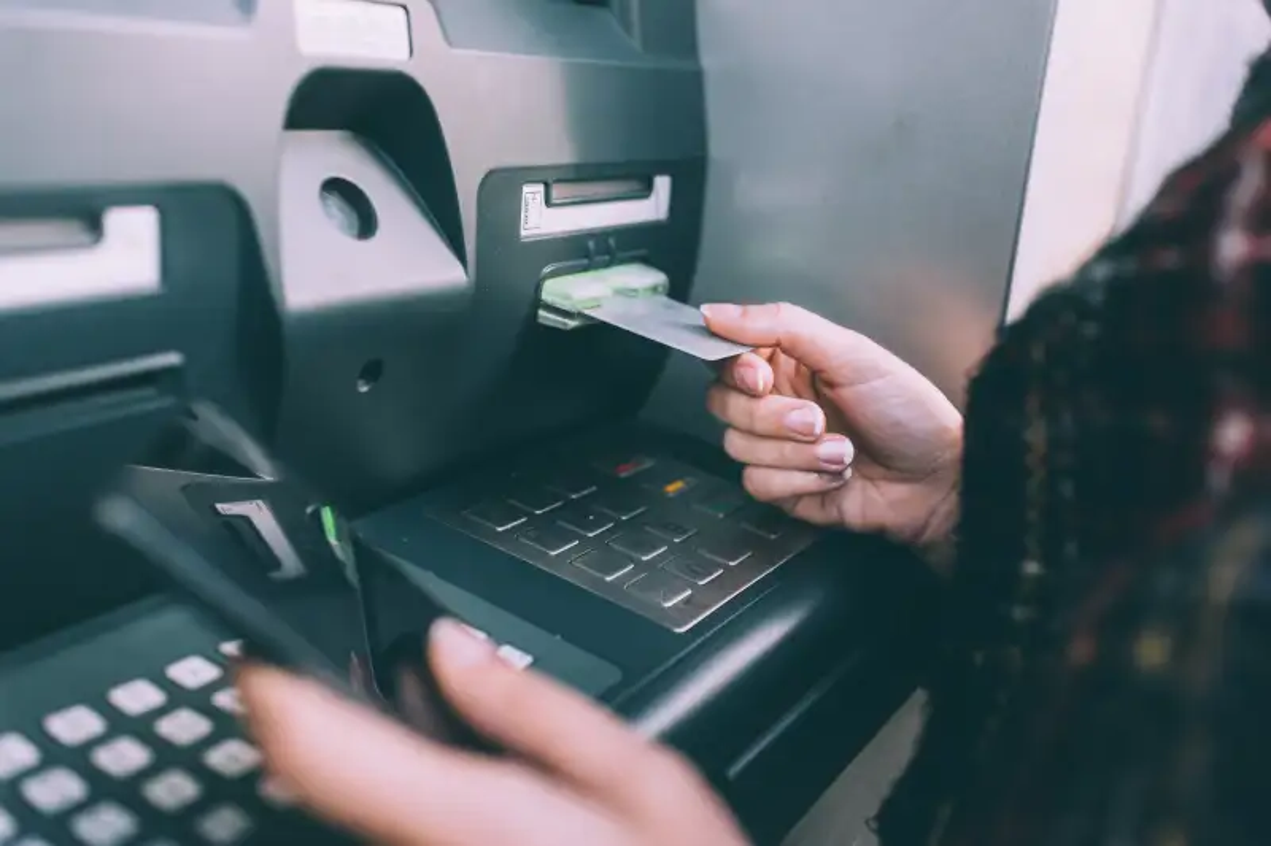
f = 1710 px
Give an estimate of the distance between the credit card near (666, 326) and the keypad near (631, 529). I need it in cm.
6.5 cm
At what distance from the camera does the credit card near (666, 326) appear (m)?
0.538 m
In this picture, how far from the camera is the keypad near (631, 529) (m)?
0.531 m
